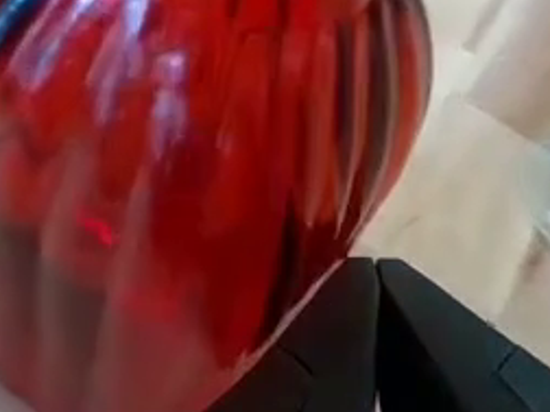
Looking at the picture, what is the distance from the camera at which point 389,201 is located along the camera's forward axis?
212 millimetres

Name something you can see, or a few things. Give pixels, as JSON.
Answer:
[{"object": "red ribbed vase", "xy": [160, 97]}]

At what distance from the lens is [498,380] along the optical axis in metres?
0.07

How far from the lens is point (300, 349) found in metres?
0.07

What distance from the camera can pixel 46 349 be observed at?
10.7cm

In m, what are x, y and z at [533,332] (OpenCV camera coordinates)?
(0.075, 0.037, 0.202)

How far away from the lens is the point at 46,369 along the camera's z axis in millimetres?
110

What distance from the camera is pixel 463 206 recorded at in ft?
0.71

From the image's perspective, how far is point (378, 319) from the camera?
0.280 ft

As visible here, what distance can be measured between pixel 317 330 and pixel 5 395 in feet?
0.22

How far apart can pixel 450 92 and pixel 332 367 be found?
187mm

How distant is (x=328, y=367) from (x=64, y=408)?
0.06 metres

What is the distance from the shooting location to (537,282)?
0.692 ft

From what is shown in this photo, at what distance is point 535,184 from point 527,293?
0.134 feet

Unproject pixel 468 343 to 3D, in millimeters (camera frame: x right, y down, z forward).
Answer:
(21, 15, 75)
